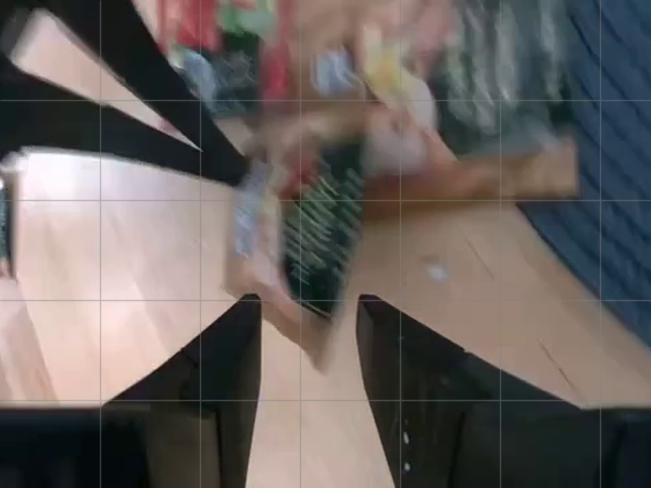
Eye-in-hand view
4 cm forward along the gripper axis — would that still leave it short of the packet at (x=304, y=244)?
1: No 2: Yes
1
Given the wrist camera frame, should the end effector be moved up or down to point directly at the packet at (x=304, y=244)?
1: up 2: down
1
